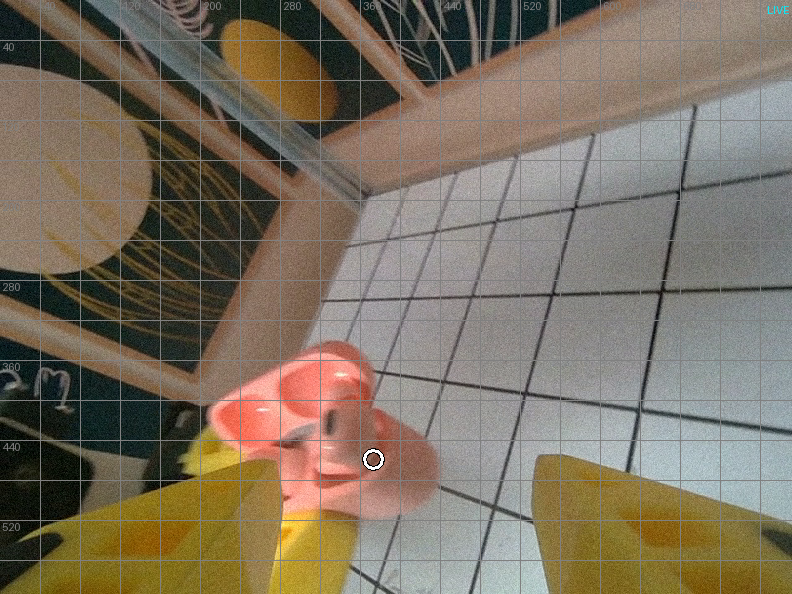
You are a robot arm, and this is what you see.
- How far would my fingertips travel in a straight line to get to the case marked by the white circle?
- 31 mm
